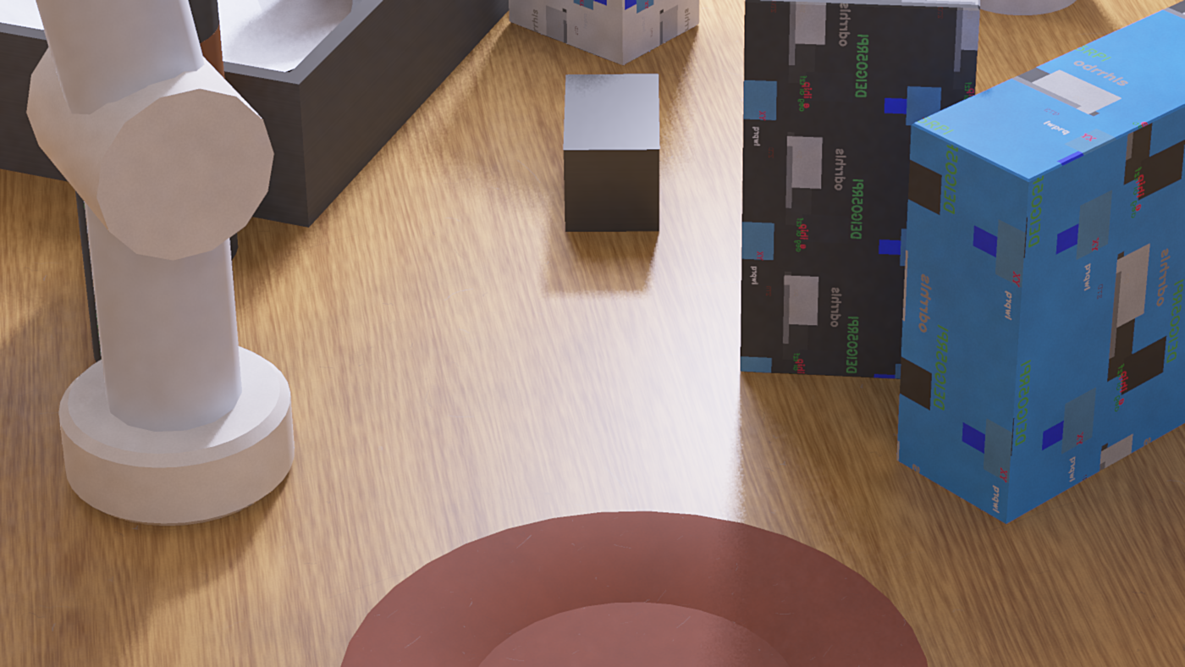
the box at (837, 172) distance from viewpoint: 1.3 meters
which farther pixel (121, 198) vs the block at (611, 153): the block at (611, 153)
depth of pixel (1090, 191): 1.2 meters
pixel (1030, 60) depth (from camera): 1.6 meters
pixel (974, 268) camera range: 1.3 meters
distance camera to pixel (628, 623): 1.2 meters
